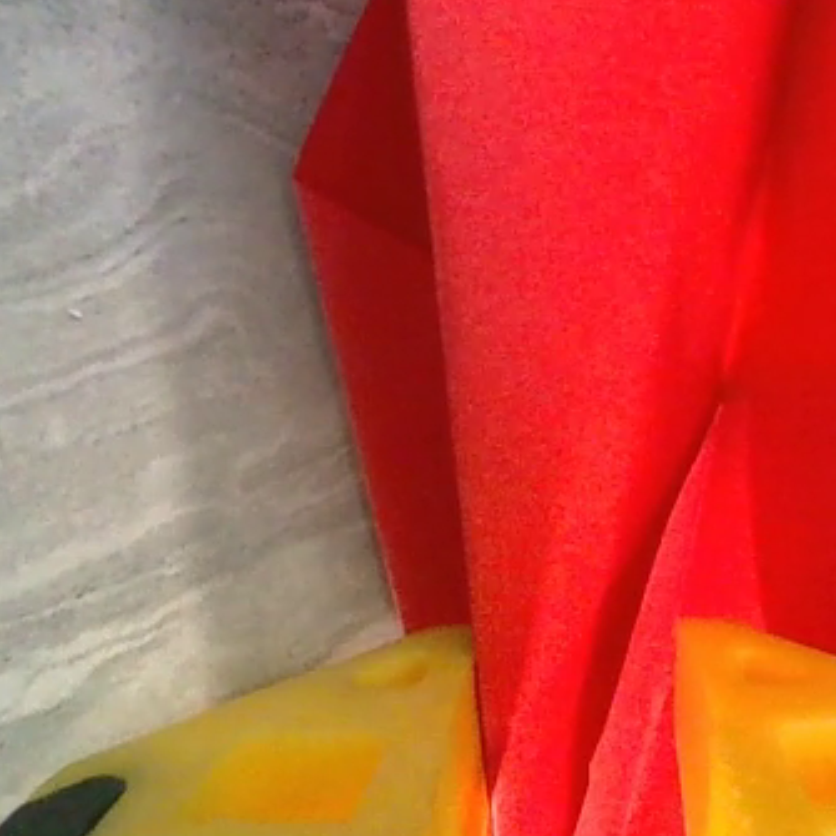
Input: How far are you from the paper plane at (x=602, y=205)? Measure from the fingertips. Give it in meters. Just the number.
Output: 0.046
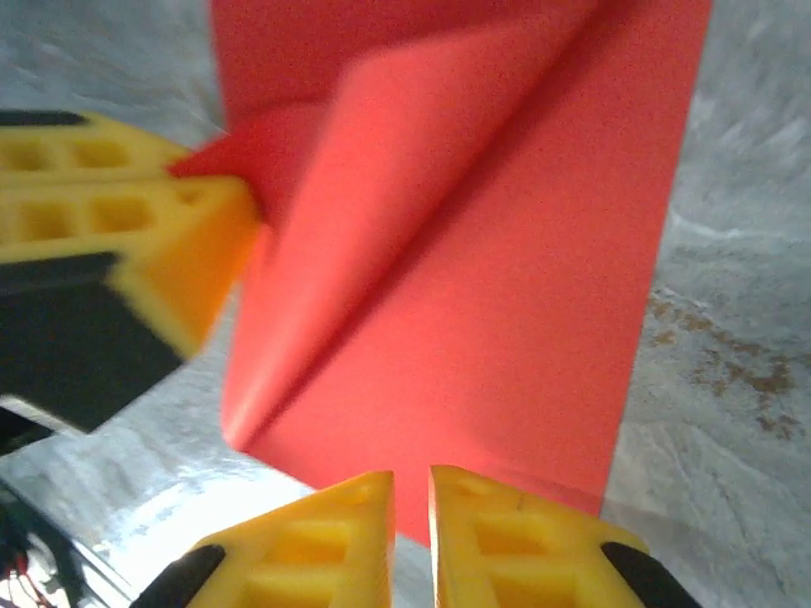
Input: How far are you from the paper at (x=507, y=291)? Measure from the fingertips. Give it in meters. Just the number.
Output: 0.042
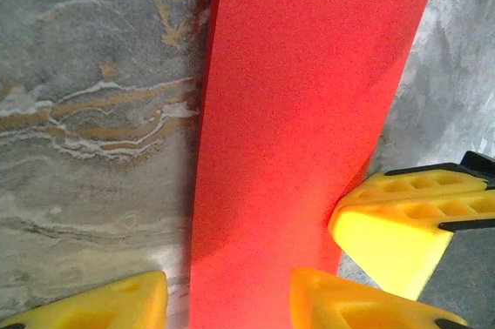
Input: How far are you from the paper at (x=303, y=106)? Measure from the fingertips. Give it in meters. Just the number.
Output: 0.056
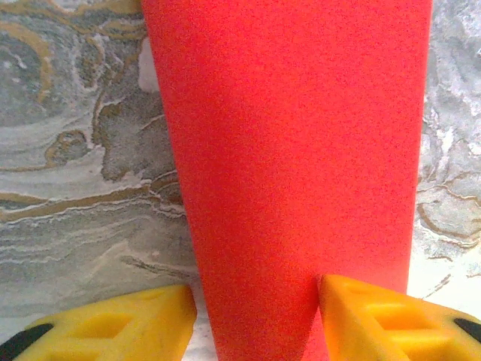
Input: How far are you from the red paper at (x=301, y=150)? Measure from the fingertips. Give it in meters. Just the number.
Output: 0.047
